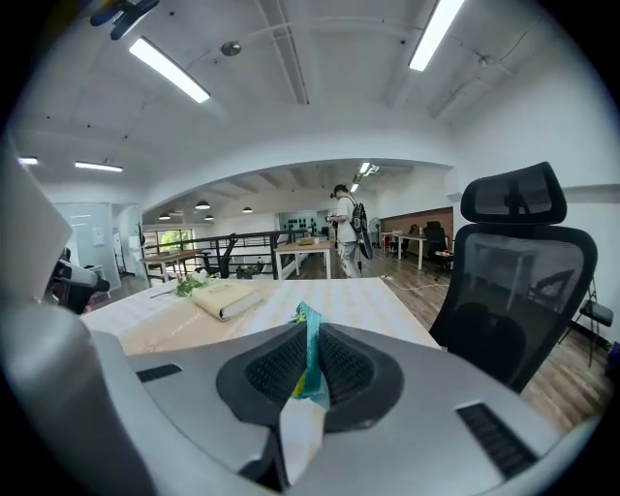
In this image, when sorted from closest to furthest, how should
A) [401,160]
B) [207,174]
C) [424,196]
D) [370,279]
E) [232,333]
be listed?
[232,333]
[370,279]
[401,160]
[207,174]
[424,196]

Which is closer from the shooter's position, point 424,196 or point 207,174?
point 207,174

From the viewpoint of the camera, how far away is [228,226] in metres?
4.927

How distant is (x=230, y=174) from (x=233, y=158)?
1.194 feet

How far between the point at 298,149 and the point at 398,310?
9.572 feet

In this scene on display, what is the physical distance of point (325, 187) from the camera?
16.076 feet

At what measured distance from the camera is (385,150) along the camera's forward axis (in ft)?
7.195

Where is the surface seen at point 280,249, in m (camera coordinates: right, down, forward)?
(-0.500, -0.015, 2.151)

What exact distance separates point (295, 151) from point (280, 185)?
2.454 meters

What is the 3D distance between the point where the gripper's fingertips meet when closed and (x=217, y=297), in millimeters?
435

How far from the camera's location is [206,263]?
7.071 feet

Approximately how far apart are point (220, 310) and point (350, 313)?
35.9cm

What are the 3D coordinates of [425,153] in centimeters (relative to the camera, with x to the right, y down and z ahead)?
(213.1, -185.0, 206.7)

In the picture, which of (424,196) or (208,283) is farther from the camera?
(424,196)

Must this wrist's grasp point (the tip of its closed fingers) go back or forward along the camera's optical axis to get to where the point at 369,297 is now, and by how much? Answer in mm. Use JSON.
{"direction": "forward", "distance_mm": 348}

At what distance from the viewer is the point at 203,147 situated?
2500 mm

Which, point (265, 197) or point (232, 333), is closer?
point (232, 333)

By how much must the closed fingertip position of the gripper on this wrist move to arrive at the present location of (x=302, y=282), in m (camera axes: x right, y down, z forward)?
(-0.043, 0.091, 0.542)

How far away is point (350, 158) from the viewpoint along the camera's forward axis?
230.6 cm

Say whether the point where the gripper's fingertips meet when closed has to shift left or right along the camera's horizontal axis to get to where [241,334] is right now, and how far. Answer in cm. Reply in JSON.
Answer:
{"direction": "left", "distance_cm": 16.6}

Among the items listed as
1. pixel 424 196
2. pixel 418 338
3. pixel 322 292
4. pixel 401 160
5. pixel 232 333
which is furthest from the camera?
pixel 424 196

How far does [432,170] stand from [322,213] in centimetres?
357.4

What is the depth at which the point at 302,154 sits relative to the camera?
238.9cm

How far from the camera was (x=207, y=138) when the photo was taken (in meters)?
2.438

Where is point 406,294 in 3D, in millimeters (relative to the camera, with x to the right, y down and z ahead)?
(1448, 682, 2017)

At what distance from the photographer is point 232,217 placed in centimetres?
490.6

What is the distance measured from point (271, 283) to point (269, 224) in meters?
4.501
